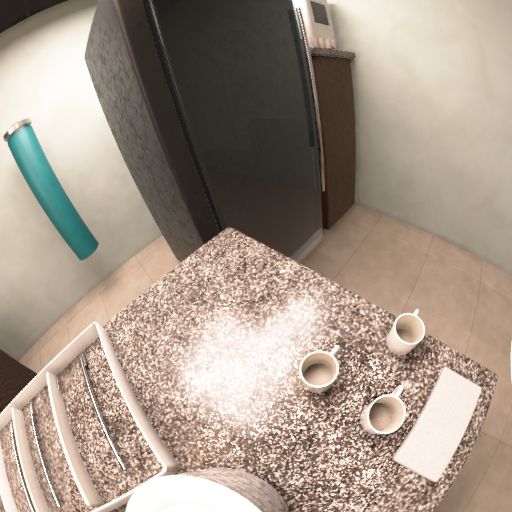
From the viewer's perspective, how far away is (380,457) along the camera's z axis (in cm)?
28.1

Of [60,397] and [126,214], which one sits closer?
[60,397]

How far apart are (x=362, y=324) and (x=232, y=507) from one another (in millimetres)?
494

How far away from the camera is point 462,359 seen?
358 mm

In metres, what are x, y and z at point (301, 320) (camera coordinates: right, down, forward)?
(0.119, 0.169, 0.570)

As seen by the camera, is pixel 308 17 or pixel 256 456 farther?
pixel 308 17

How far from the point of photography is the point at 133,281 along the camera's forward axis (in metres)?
2.171

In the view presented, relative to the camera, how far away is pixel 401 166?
64.67 inches

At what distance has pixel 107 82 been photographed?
0.790 meters

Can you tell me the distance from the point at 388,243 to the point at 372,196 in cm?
57.2

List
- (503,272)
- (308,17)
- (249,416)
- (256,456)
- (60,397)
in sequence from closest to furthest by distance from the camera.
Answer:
1. (256,456)
2. (249,416)
3. (60,397)
4. (308,17)
5. (503,272)

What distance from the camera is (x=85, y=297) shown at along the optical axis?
2.156m

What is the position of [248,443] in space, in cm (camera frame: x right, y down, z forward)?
(-1.6, 40.3, 37.0)

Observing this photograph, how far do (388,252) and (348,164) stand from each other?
0.887 meters

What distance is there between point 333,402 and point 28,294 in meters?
2.976

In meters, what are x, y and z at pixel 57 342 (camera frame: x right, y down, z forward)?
(-2.236, 0.975, 1.722)

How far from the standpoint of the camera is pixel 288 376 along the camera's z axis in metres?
0.470

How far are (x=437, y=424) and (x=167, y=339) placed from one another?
28.97 inches

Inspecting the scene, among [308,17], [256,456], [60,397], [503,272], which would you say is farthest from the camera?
[503,272]

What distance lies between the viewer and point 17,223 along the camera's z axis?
1.324 meters

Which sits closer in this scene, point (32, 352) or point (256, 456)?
point (256, 456)

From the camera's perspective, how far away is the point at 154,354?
1.873 feet

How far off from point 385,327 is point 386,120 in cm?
183.7
